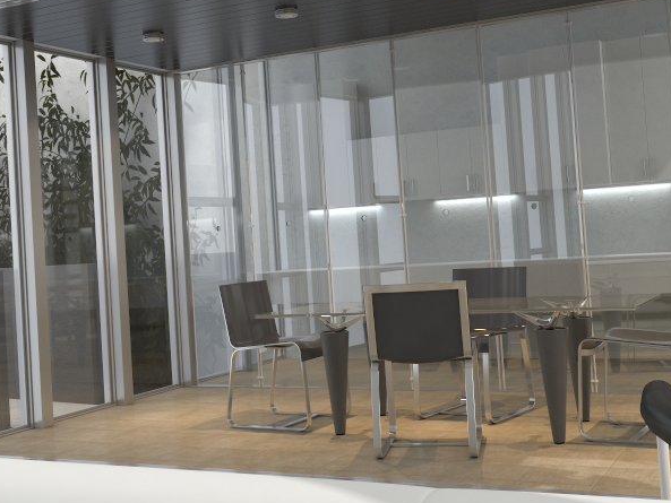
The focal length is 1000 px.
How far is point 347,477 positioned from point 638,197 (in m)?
3.16

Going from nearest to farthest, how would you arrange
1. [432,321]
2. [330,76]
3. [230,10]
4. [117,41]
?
[432,321]
[230,10]
[117,41]
[330,76]

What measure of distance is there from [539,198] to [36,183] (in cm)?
355

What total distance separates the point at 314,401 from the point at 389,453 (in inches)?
76.1

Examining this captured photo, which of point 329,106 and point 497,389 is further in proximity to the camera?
point 329,106

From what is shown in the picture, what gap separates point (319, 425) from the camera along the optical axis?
6.44 metres

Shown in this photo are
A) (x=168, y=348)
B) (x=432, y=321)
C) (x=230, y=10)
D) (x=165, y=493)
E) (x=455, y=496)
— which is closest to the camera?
(x=455, y=496)

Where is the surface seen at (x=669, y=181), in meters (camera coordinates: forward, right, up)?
(6.84, 2.25, 0.48)

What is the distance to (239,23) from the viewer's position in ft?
22.3

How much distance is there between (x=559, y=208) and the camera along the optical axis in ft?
23.4

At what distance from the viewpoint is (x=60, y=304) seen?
23.8 ft

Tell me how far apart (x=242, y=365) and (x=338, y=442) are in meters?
2.55

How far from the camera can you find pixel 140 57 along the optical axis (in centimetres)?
774

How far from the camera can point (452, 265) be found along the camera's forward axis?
7.51 metres

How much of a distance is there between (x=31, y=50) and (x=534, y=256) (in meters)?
3.85

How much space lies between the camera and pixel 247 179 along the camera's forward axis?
820 cm

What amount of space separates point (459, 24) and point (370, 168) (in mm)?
1281

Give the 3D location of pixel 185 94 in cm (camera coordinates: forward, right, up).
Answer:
(850, -129, 135)

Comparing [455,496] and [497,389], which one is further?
[497,389]

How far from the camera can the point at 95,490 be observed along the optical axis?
82.1 inches

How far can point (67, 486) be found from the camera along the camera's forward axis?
212 centimetres

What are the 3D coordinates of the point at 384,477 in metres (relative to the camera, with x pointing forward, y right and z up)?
(4.98, 0.24, -1.10)

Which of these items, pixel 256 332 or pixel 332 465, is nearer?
pixel 332 465
